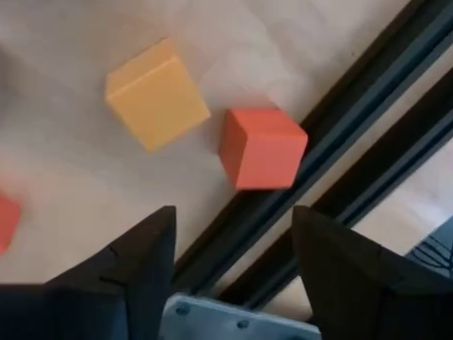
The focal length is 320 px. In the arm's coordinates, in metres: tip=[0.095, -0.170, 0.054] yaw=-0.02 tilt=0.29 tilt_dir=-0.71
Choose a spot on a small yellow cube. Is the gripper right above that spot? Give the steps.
Small yellow cube: at (154, 100)
Where the gripper would land: (193, 130)
Error right in the picture ≈ -0.021 m
Error up in the picture ≈ 0.029 m
Picture right, in the arm's axes = (cos(yaw), sin(yaw)) = (cos(-0.02), sin(-0.02)) = (1.000, -0.020)
Picture up, in the arm's axes = (-sin(yaw), cos(yaw)) = (0.020, 1.000)
Move = error right × picture right + error up × picture up = -0.021 × (1.000, -0.020) + 0.029 × (0.020, 1.000) = (-0.020, 0.029) m
Target = tip + move = (0.095, -0.170) + (-0.020, 0.029) = (0.075, -0.141) m
Distance to move = √((-0.020)² + 0.029²) = 0.035 m
Lined up (within 0.02 m)? 0.035 ≥ 0.02, so no
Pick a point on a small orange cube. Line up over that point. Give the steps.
Small orange cube: at (265, 140)
Where the gripper would land: (193, 130)
Error right in the picture ≈ 0.028 m
Error up in the picture ≈ 0.006 m, ignoring height (the point only appears below the landing spot because of the viewpoint)
Picture right, in the arm's axes = (cos(yaw), sin(yaw)) = (cos(-0.02), sin(-0.02)) = (1.000, -0.020)
Picture up, in the arm's axes = (-sin(yaw), cos(yaw)) = (0.020, 1.000)
Move = error right × picture right + error up × picture up = 0.028 × (1.000, -0.020) + 0.006 × (0.020, 1.000) = (0.028, 0.005) m
Target = tip + move = (0.095, -0.170) + (0.028, 0.005) = (0.123, -0.165) m
Distance to move = √(0.028² + 0.005²) = 0.028 m
Lined up before moving (within 0.02 m)? 0.028 ≥ 0.02, so no
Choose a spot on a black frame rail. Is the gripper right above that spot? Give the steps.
Black frame rail: at (448, 4)
Where the gripper would land: (193, 130)
Error right in the picture ≈ 0.115 m
Error up in the picture ≈ 0.058 m
Picture right, in the arm's axes = (cos(yaw), sin(yaw)) = (cos(-0.02), sin(-0.02)) = (1.000, -0.020)
Picture up, in the arm's axes = (-sin(yaw), cos(yaw)) = (0.020, 1.000)
Move = error right × picture right + error up × picture up = 0.115 × (1.000, -0.020) + 0.058 × (0.020, 1.000) = (0.116, 0.056) m
Target = tip + move = (0.095, -0.170) + (0.116, 0.056) = (0.211, -0.114) m
Distance to move = √(0.116² + 0.056²) = 0.129 m
Lined up (within 0.02 m)? 0.129 ≥ 0.02, so no
